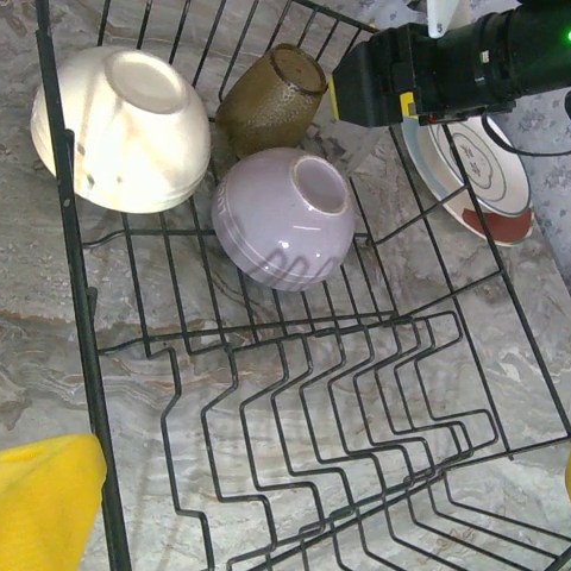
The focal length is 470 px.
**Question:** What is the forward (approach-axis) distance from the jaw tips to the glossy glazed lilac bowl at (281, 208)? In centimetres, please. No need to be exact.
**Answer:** The glossy glazed lilac bowl at (281, 208) is 24 centimetres ahead.

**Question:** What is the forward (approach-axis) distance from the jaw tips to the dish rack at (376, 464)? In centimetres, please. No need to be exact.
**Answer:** The dish rack at (376, 464) is 21 centimetres ahead.

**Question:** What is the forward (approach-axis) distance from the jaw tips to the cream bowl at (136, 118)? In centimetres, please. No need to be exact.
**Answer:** The cream bowl at (136, 118) is 22 centimetres ahead.

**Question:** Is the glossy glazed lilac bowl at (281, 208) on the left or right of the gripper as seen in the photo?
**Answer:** Looks like left.

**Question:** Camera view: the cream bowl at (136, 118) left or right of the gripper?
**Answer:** Left, I think.

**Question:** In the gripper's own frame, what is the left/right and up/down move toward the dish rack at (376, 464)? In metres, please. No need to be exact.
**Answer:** The sideways and vertical offset from the gripper's axis to the dish rack at (376, 464) is 0.04 metres to the right and 0.23 metres down.

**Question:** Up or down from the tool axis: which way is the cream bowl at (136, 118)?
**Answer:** In the gripper's own frame, pointing straight at the cream bowl at (136, 118) requires the gripper to move up.

